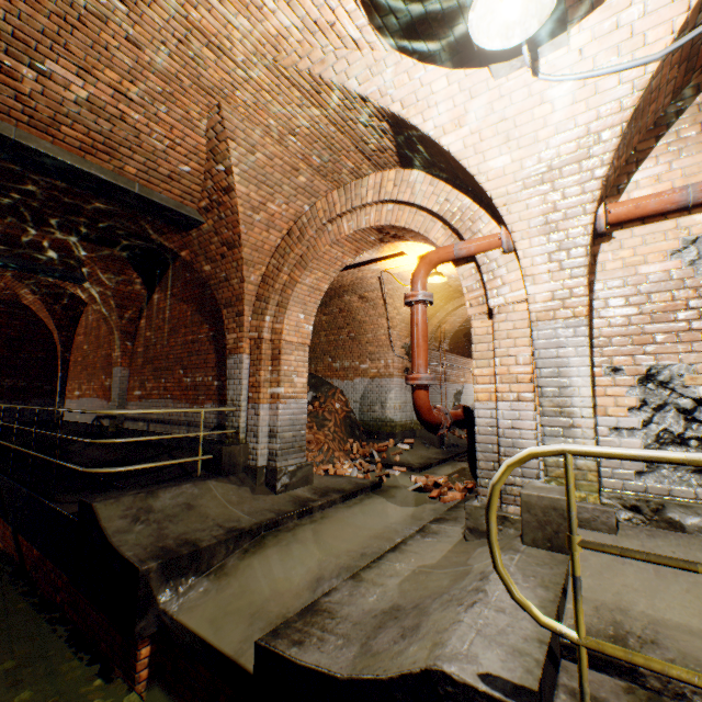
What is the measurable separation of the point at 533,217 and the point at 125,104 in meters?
4.49

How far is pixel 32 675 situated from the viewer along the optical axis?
4.84 metres

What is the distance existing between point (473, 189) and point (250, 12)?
279cm

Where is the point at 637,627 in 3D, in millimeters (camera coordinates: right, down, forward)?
(1756, 1695, 2148)

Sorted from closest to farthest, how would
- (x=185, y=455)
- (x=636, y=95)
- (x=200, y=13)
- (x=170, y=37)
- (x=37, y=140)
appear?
(x=636, y=95)
(x=200, y=13)
(x=170, y=37)
(x=37, y=140)
(x=185, y=455)

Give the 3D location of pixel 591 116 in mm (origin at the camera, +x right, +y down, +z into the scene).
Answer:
(2039, -1983, 2973)

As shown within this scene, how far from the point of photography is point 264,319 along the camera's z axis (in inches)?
238

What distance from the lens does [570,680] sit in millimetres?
1906

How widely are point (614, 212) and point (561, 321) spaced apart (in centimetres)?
108

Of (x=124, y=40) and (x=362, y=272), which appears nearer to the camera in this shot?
(x=124, y=40)

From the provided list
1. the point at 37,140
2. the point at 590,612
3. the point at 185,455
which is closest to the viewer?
the point at 590,612

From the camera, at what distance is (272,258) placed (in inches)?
239

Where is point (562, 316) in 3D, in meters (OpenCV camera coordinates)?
(2.01, -0.33, 3.35)

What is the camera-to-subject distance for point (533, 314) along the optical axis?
3492mm

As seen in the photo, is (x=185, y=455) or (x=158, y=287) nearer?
(x=185, y=455)

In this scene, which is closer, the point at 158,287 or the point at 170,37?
the point at 170,37

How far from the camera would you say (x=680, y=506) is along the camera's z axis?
282cm

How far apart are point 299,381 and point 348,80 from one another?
4.36 metres

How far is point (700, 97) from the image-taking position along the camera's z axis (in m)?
3.10

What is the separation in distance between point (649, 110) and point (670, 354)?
2140mm

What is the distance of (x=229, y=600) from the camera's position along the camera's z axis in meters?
3.36

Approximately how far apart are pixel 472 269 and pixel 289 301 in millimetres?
3082

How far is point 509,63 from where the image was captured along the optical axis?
115 inches
